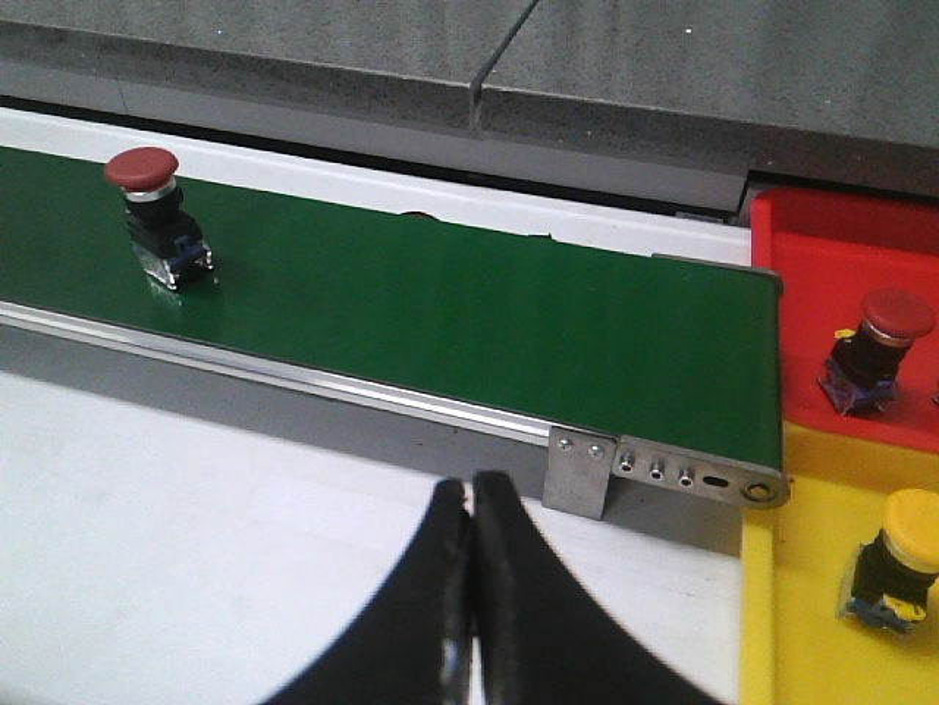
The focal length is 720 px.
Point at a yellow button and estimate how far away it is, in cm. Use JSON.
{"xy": [911, 510], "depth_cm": 31.2}
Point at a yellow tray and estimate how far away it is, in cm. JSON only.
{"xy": [810, 657], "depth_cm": 34.1}
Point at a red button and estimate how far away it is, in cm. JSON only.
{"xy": [144, 168], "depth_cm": 39.5}
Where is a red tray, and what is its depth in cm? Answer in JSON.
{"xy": [837, 246], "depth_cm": 57.2}
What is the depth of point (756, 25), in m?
0.676
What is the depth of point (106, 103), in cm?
72.4
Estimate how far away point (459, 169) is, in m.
0.653
